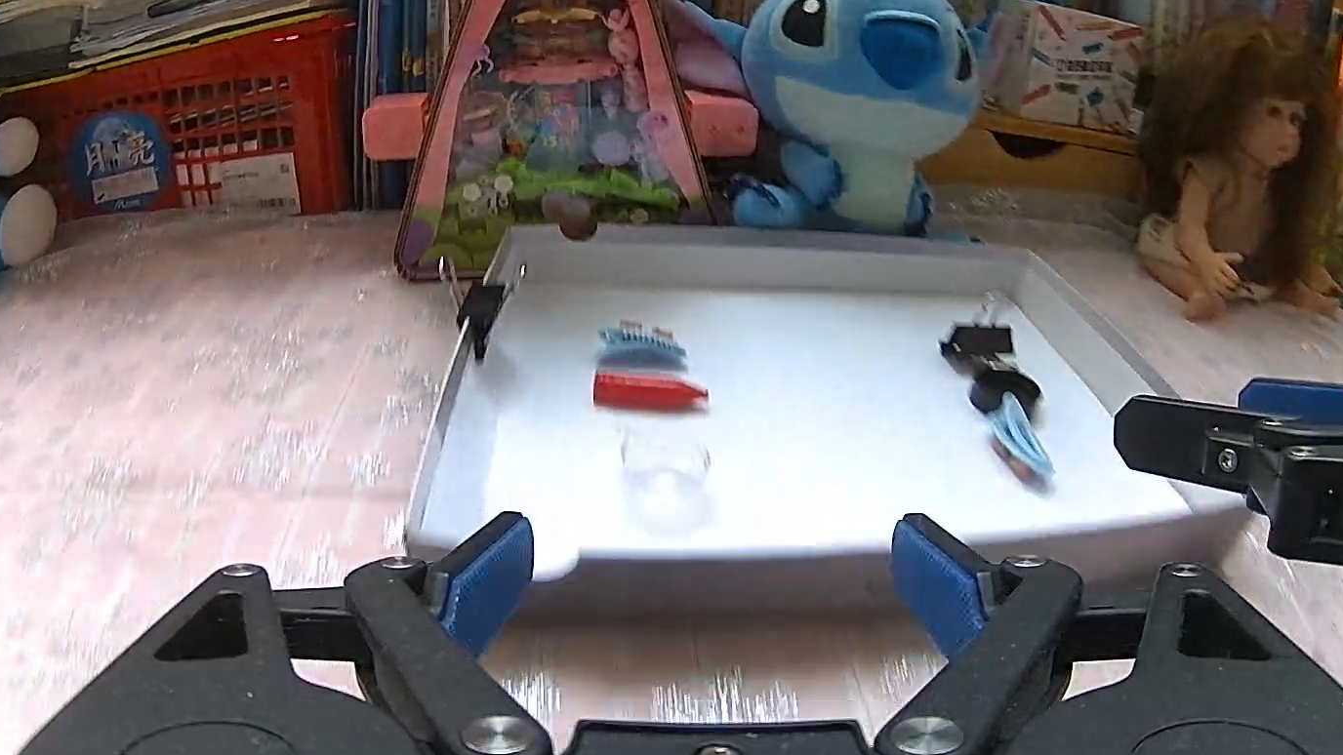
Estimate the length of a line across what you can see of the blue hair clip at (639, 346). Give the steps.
Real span ≈ 3.6 cm
Opposite edges: (601, 344), (683, 349)
Apparent span = √((683 - 601)² + (349 - 344)²) = 82 px
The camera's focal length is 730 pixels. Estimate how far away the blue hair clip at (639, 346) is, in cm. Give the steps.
Depth = focal length × real span / apparent span = 730 × 3.6 / 82 = 32.0 cm
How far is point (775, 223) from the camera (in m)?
0.39
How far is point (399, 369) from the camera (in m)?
0.30
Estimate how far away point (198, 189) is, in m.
0.40
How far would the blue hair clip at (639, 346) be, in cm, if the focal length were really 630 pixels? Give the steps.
Depth = focal length × real span / apparent span = 630 × 3.6 / 82 = 27.7 cm
